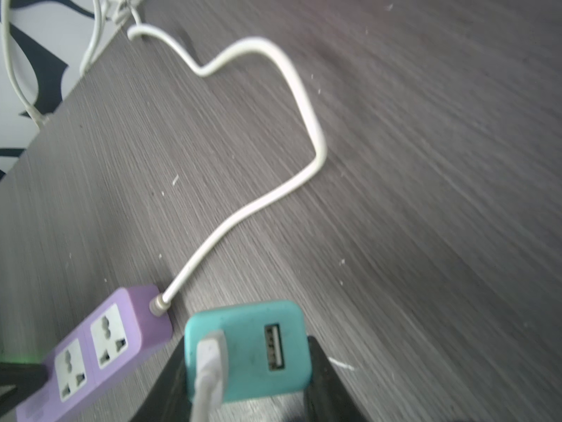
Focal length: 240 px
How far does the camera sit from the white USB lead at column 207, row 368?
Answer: Roughly 6.0 cm.
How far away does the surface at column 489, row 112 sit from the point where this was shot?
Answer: Approximately 15.1 cm.
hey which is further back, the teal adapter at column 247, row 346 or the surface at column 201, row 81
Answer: The surface at column 201, row 81 lies farther out.
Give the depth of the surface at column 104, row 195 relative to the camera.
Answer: 24.6 cm from the camera.
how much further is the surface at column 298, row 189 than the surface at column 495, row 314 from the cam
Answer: Close to 4.6 cm.
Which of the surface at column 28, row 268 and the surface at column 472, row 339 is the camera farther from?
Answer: The surface at column 28, row 268, by depth.
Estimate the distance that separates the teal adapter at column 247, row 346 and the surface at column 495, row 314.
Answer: Approximately 13.5 cm.
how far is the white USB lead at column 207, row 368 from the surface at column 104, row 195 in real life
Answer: Best guess: 26.3 cm.
